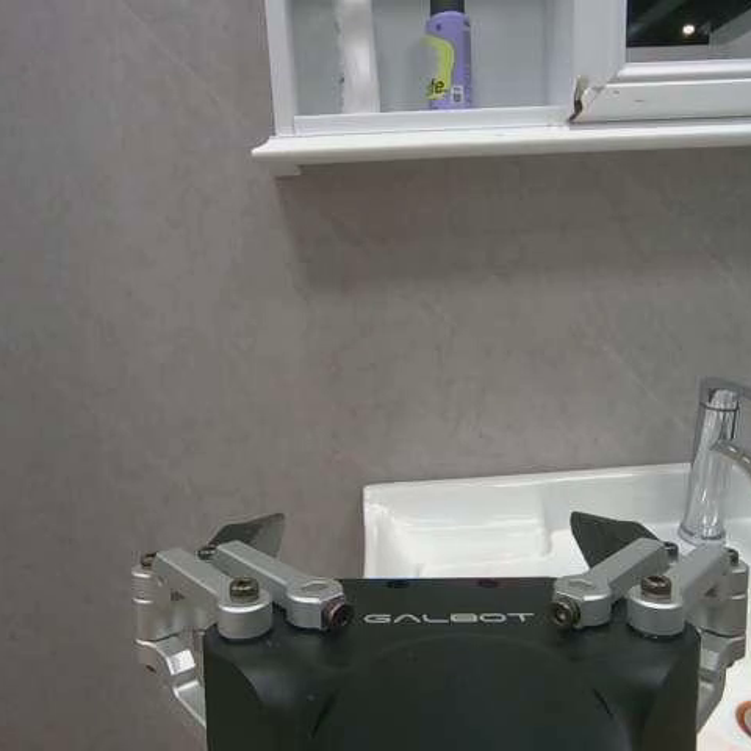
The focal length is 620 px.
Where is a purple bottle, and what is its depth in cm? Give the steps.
Position in the image: (448, 30)
Edges: (433, 55), (470, 54)
Size in the image = √((470 − 433)² + (55 − 54)²) = 37 px
Actual size ≈ 3.6 cm
Depth = focal length × actual size / size in the image = 620 × 3.6 / 37 = 60.3 cm
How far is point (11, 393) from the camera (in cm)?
70.1
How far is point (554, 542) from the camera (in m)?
0.71
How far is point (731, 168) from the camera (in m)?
0.68
